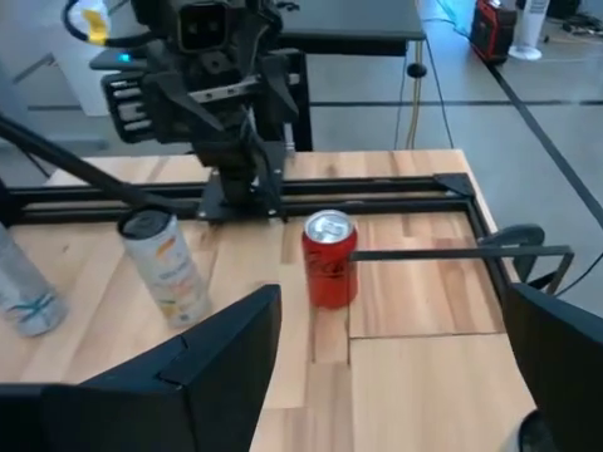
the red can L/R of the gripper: Left
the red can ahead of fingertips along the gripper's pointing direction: 0.334 m
